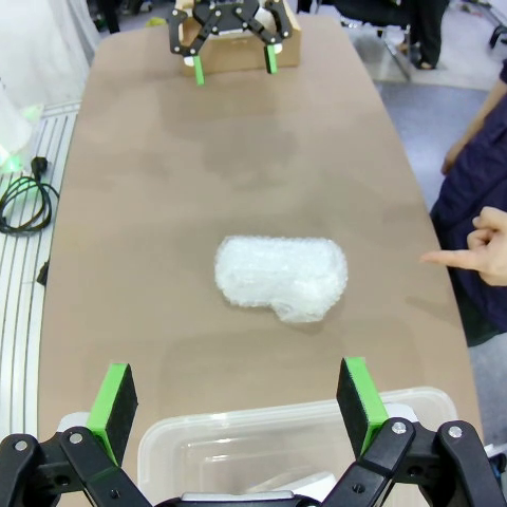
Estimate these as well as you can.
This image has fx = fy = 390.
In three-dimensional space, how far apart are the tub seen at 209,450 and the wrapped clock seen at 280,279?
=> 22.6 cm
